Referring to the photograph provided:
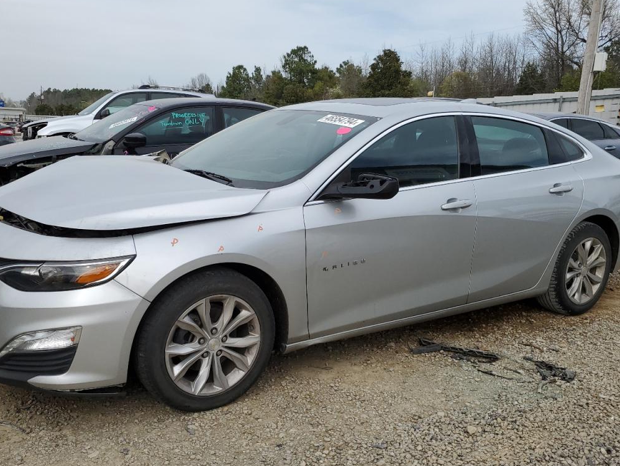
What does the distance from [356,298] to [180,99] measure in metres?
5.15

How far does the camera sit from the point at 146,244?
9.88 feet

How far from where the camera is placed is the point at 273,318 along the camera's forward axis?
3414mm

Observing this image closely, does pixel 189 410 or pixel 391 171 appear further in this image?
pixel 391 171

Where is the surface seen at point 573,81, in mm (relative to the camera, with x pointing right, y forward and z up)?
(13042, 31677, 7489)

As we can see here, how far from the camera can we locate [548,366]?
404 centimetres

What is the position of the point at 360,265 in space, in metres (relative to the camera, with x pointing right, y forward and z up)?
(0.29, 3.62, -0.19)

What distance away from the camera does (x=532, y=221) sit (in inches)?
175

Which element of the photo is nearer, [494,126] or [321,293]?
[321,293]

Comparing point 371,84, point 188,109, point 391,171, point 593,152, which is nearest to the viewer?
point 391,171

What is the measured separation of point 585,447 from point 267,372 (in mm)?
1783

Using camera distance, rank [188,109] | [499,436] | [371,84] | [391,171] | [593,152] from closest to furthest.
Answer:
[499,436]
[391,171]
[593,152]
[188,109]
[371,84]

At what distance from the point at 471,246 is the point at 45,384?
8.77 ft

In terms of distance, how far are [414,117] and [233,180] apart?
1.24 metres

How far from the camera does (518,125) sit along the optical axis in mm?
4622

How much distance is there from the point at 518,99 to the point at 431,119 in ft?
77.4

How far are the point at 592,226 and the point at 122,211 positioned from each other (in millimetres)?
3587

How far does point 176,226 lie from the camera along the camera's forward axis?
10.2ft

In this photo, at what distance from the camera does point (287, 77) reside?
183ft

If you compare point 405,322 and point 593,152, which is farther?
point 593,152

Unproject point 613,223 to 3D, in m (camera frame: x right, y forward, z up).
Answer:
(2.38, 4.99, 0.08)

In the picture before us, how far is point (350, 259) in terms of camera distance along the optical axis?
3.57m

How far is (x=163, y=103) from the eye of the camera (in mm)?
7832
